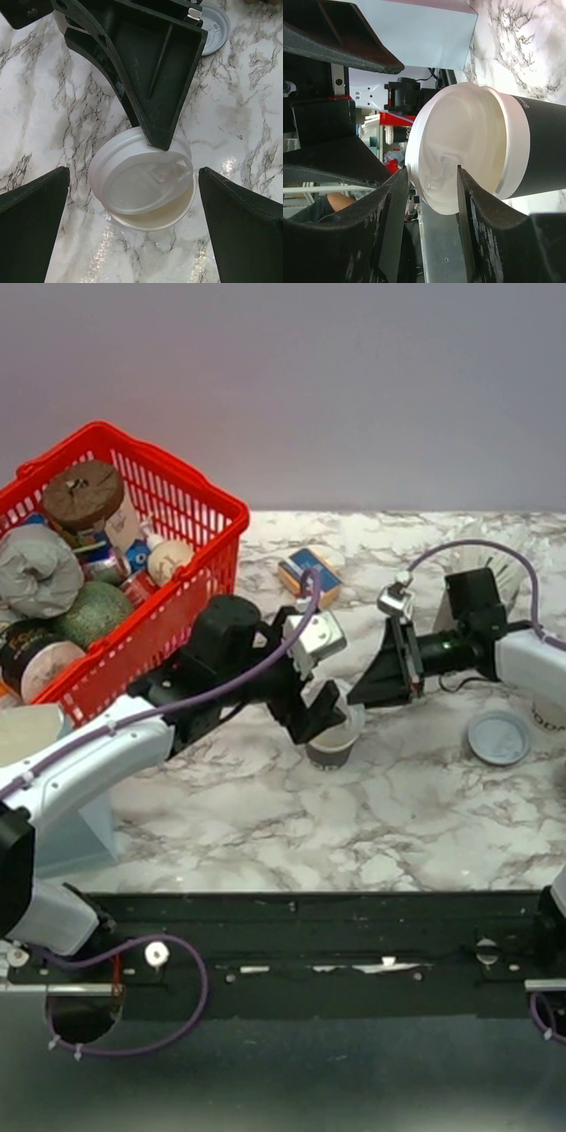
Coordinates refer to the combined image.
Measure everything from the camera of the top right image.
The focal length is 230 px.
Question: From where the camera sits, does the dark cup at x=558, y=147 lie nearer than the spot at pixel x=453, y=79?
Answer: Yes.

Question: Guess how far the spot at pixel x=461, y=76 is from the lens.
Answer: The camera sees the spot at pixel x=461, y=76 at a depth of 0.498 m.

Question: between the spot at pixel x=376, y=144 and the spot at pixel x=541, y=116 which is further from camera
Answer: Out of the spot at pixel x=376, y=144 and the spot at pixel x=541, y=116, the one further from the camera is the spot at pixel x=376, y=144.

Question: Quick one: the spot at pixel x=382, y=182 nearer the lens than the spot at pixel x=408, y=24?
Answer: Yes.

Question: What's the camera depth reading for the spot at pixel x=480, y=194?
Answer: From the viewpoint of this photo, the spot at pixel x=480, y=194 is 0.096 m away.

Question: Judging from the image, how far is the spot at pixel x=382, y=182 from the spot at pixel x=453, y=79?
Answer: The Euclidean distance from the spot at pixel x=382, y=182 to the spot at pixel x=453, y=79 measures 0.425 m.

